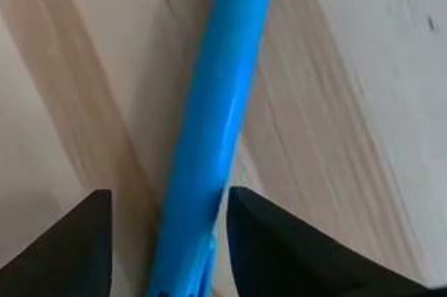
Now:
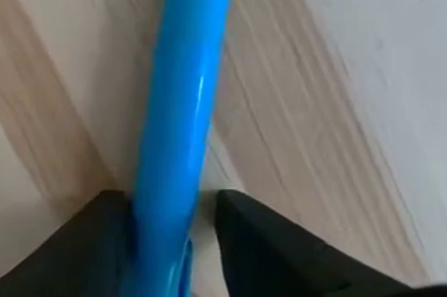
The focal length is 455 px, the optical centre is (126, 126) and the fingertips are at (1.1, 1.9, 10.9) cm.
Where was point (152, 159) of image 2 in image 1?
[188, 160]
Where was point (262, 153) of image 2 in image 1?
[283, 162]
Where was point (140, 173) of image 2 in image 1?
[172, 174]
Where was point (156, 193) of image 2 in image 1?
[183, 191]
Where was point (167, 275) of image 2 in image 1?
[191, 264]
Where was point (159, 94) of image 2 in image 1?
[198, 104]
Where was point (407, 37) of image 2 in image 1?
[418, 66]
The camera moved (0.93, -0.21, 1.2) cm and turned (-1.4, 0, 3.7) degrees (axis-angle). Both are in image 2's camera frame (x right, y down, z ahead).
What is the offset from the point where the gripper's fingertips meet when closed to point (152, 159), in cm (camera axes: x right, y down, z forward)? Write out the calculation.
Same point in image 1: (188, 160)
Lens distortion: small
Without the rotation = (188, 160) rotated by (1.4, 0, -3.7) degrees = (190, 145)
Parallax in x = 190 - 152 = 38 px
Pixels from centre = 190 - 126 = 64 px
Depth = (focal length * move right - pixels from centre * move ahead) / parallax = (455 * 0.93 - 64 * 1.2) / 38 = (423.15 - 76.8) / 38 = 346.35 / 38 = 9.1 cm
Right of the camera = (x - centre x) * depth / focal length = (152 - 126) * 9.1 / 455 = 0.5 cm
Down from the camera = (y - centre y) * depth / focal length = (159 - 126) * 9.1 / 455 = 0.7 cm
From the fingertips = (right, down, depth) - fingertips = (0.5, 0.7, 9.1) - (1.1, 1.9, 10.9) = (-0.6, -1.2, -1.8) cm
Between the fingers? maybe
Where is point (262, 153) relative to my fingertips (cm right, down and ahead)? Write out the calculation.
Same point in image 1: (283, 162)
Lens distortion: small
Without the rotation = (283, 162) rotated by (1.4, 0, -3.7) degrees = (284, 141)
Parallax in x = 284 - 262 = 22 px
Pixels from centre = 284 - 126 = 158 px
Depth = (focal length * move right - pixels from centre * move ahead) / parallax = (455 * 0.93 - 158 * 1.2) / 22 = (423.15 - 189.6) / 22 = 233.55 / 22 = 10.6 cm
Right of the camera = (x - centre x) * depth / focal length = (262 - 126) * 10.6 / 455 = 3.2 cm
Down from the camera = (y - centre y) * depth / focal length = (153 - 126) * 10.6 / 455 = 0.6 cm
From the fingertips = (right, down, depth) - fingertips = (3.2, 0.6, 10.6) - (1.1, 1.9, 10.9) = (2.1, -1.3, -0.3) cm
Between the fingers? maybe
